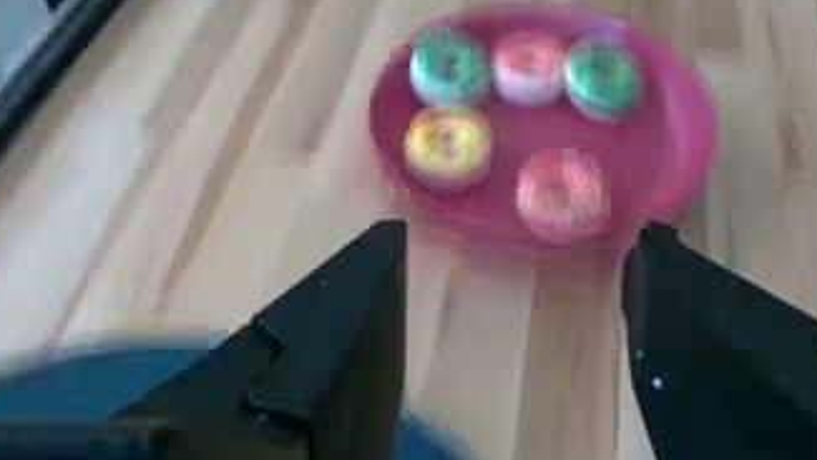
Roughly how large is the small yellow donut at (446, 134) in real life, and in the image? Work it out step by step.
Actual size ≈ 5.3 cm
Edges: (405, 144), (491, 144)
Size in pixels = 491 − 405 = 86 px
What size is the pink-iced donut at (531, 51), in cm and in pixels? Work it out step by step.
Actual size ≈ 4.8 cm
Edges: (493, 67), (564, 67)
Size in pixels = 564 − 493 = 71 px
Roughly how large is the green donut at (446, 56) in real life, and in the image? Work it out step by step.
Actual size ≈ 5.3 cm
Edges: (411, 66), (488, 66)
Size in pixels = 488 − 411 = 77 px
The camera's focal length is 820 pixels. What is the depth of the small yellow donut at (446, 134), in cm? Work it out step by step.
Distance = focal length × actual size ÷ size in pixels = 820 × 5.3 ÷ 86 = 50.5 cm
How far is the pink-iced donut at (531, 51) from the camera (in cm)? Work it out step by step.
Distance = focal length × actual size ÷ size in pixels = 820 × 4.8 ÷ 71 = 55.4 cm
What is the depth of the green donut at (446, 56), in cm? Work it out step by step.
Distance = focal length × actual size ÷ size in pixels = 820 × 5.3 ÷ 77 = 56.4 cm
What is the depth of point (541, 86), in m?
0.544
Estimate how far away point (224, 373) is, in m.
0.066
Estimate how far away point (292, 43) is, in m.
0.615
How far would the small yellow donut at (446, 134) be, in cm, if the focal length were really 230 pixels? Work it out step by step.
Distance = focal length × actual size ÷ size in pixels = 230 × 5.3 ÷ 86 = 14.2 cm
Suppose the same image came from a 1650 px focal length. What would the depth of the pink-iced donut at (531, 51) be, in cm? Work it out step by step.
Distance = focal length × actual size ÷ size in pixels = 1650 × 4.8 ÷ 71 = 111.5 cm
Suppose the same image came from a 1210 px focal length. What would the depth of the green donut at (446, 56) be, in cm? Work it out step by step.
Distance = focal length × actual size ÷ size in pixels = 1210 × 5.3 ÷ 77 = 83.3 cm
